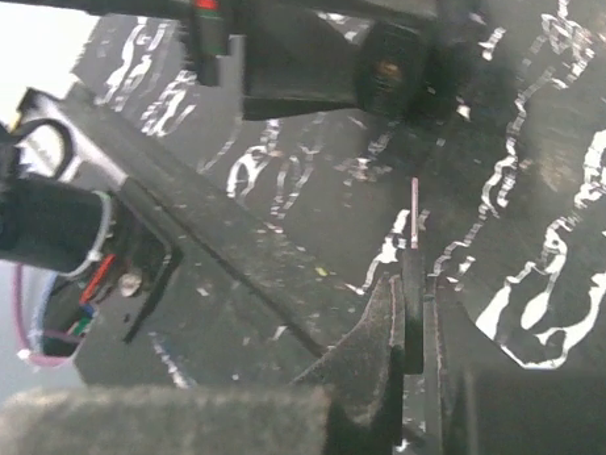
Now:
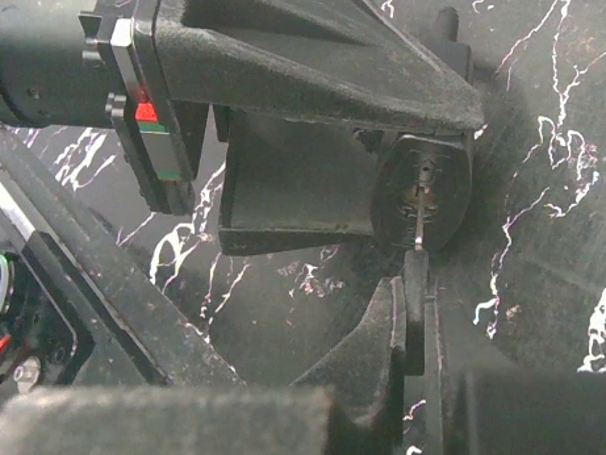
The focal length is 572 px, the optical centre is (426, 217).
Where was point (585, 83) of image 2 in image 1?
out of view
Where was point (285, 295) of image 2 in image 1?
[343, 184]
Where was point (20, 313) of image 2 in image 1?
[120, 238]
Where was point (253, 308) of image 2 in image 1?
[316, 199]
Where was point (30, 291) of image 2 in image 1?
[128, 220]
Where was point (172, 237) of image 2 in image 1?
[246, 158]
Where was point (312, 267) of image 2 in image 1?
[364, 160]
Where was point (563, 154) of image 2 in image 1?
[566, 42]
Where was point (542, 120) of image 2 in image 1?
[547, 18]
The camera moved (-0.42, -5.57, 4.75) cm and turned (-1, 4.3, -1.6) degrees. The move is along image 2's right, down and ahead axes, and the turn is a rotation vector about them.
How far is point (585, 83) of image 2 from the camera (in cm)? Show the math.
In image 1: out of view, so can't triangulate
Depth ≈ 20.0 cm
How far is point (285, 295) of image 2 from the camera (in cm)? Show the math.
In image 1: (343, 184)
Lens distortion: small
Without the rotation = (343, 184) rotated by (1, -4.3, 1.6) degrees = (300, 170)
Shift in y = 170 - 295 = -125 px
Pixels from centre = 170 - 217 = -47 px
Depth = (focal length · move down - pixels from centre · move ahead) / shift = (572 · (-5.57) - (-47) · 4.75) / (-125) = (-3186.04 - (-223.25)) / (-125) = -2962.79 / (-125) = 23.7 cm
